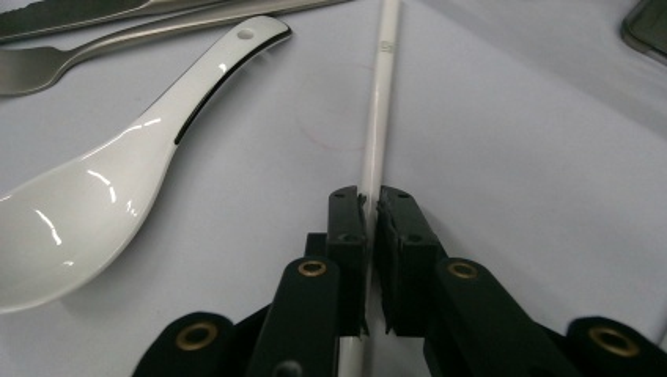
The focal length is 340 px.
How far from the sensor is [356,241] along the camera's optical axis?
0.072m

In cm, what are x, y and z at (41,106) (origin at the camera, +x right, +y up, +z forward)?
(-11.6, 3.3, 13.6)

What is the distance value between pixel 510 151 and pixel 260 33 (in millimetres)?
102

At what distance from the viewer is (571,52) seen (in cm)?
13.3

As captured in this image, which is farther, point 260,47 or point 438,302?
point 260,47

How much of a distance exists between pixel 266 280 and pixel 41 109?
11.6 cm

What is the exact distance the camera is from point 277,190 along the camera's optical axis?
11.8 centimetres

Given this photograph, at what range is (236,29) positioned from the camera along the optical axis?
131 mm

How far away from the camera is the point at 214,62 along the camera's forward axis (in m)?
0.123

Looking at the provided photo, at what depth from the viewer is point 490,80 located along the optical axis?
130mm

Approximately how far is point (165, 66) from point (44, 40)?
2.26 inches

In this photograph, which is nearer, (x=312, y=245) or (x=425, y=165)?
(x=312, y=245)

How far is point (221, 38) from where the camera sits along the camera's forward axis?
13.0 cm

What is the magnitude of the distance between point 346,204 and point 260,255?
1.58 inches

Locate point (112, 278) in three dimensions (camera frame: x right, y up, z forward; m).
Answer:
(-0.071, -0.029, 0.110)

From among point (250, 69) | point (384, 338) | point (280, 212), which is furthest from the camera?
point (250, 69)

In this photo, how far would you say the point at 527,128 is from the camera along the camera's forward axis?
12.2cm

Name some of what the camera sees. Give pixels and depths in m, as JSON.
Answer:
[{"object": "chopstick", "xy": [381, 101], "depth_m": 0.129}]
